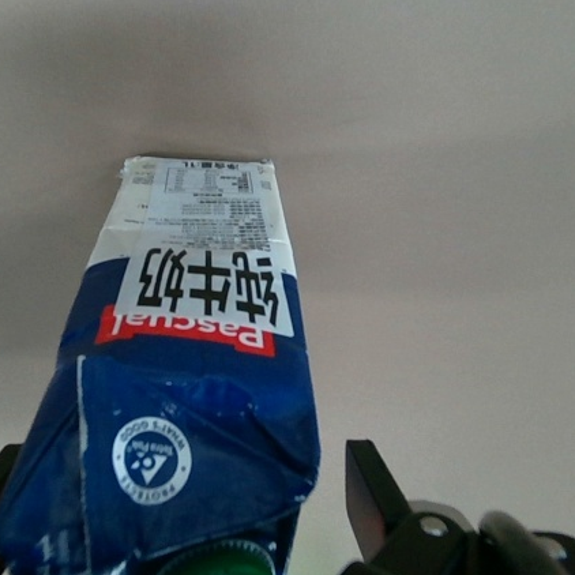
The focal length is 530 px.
**Question:** Relative to where the hand is now, is the green cap at column 226, row 562 left or right?
**Answer:** right

**Question:** Estimate the camera's range to the green cap at column 226, row 562. Use centimeters. Leave out the unit.
**Answer:** 10.7

